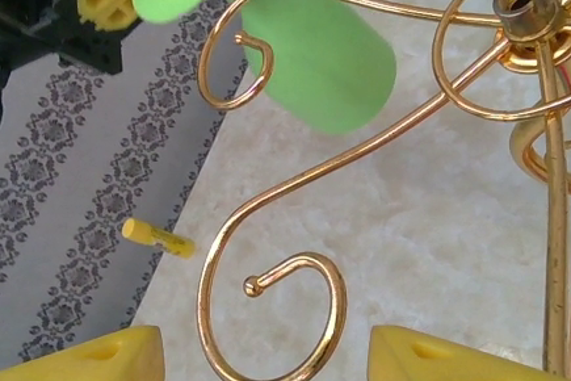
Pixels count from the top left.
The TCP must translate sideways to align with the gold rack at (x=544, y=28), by 7 cm right.
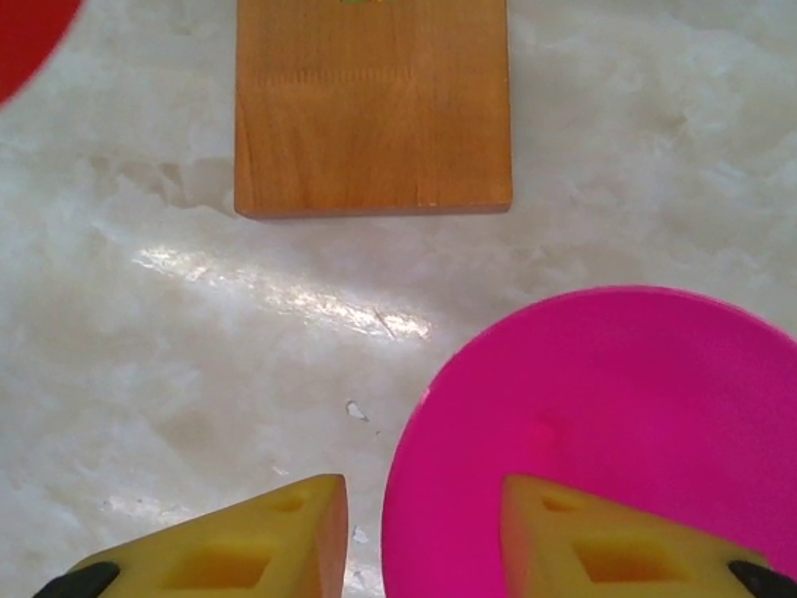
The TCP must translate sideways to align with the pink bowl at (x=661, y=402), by 5 cm right.
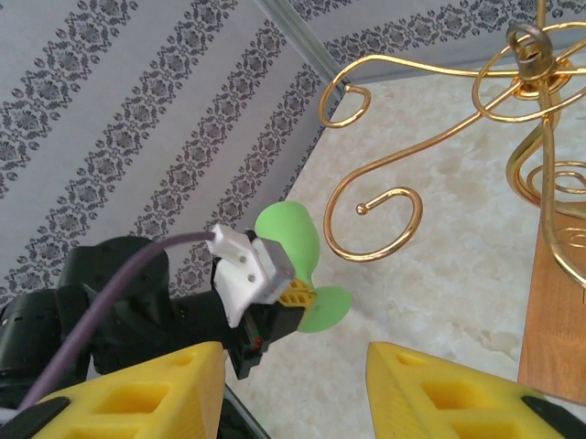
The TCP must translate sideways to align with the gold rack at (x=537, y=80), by 11 cm right.
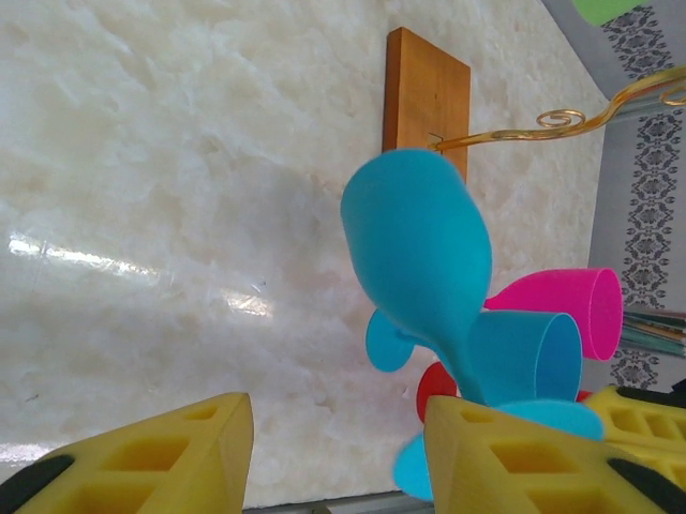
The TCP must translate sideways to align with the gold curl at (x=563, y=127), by 19 cm right.
